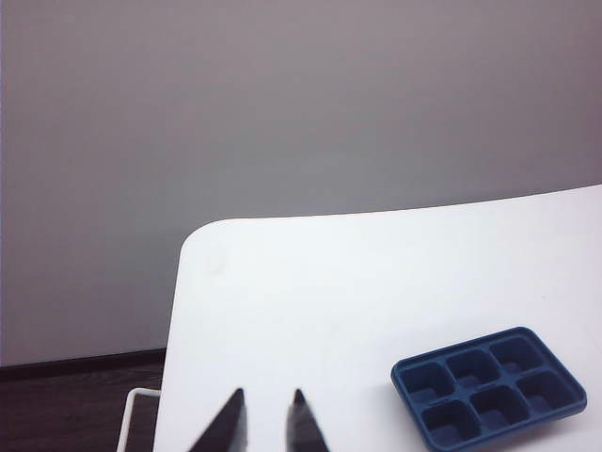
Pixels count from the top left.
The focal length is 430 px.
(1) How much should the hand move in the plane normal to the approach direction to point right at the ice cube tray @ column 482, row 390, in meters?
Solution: Right: 0.121m, down: 0.151m.
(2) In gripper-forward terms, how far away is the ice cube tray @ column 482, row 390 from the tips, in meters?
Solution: About 0.131m.
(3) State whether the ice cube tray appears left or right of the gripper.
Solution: Right.
